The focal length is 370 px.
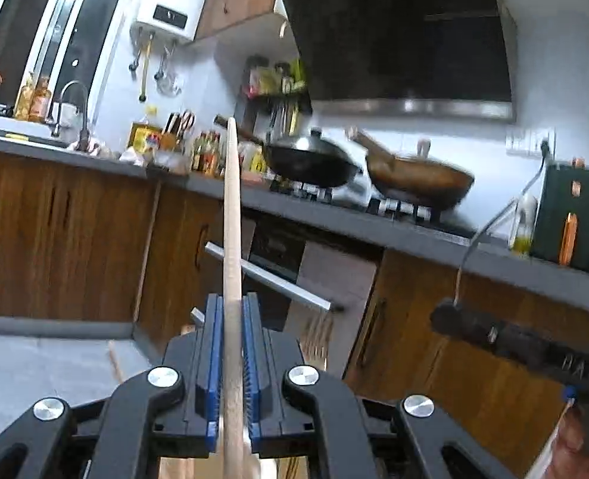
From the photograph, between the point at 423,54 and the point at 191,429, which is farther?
the point at 423,54

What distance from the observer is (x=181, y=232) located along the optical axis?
1.26 meters

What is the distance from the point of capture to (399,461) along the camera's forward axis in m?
0.07

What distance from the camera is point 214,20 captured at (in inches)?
63.68

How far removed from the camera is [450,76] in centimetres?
104.3

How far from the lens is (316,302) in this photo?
73.4 cm

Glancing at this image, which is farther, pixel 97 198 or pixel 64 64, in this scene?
pixel 64 64

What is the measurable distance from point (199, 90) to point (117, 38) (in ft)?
1.87

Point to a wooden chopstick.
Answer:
[231, 243]

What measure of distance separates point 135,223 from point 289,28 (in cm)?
107.3

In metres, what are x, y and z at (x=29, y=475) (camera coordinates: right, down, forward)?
(-0.044, 0.044, 0.042)

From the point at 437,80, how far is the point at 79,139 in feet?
5.24

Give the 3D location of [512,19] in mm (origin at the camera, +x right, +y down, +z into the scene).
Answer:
(744, -669, 871)

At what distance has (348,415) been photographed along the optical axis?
71mm

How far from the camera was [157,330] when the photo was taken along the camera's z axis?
134.0 cm

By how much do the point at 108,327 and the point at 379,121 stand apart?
1.43 m

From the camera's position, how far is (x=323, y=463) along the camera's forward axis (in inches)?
2.34

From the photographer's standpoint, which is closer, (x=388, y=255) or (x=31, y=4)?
(x=388, y=255)
